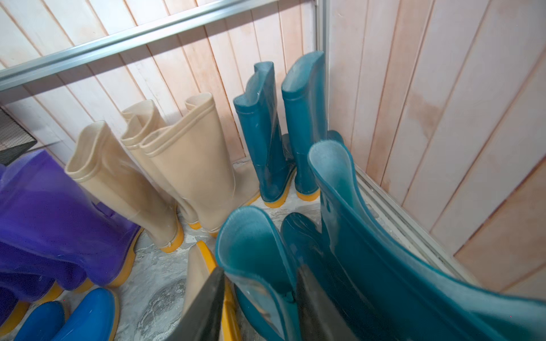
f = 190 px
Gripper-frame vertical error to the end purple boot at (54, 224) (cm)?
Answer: 12.3 centimetres down
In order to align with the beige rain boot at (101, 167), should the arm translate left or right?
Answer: left
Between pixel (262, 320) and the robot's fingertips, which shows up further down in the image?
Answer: pixel (262, 320)
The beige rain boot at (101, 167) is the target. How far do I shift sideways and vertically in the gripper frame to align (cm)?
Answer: 24.2 centimetres left / 3.9 centimetres down
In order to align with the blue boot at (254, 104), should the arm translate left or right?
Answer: left
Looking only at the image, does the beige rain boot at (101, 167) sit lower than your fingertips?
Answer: no
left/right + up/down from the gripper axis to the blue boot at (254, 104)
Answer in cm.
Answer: 1.3 centimetres left / 4.0 centimetres up
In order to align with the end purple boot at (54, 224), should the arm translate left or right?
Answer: left
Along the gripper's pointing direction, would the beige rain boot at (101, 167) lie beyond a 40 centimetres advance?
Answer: no
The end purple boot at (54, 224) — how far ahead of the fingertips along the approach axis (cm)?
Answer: 16.9 centimetres
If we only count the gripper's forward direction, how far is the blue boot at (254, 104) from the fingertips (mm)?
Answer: 229 millimetres
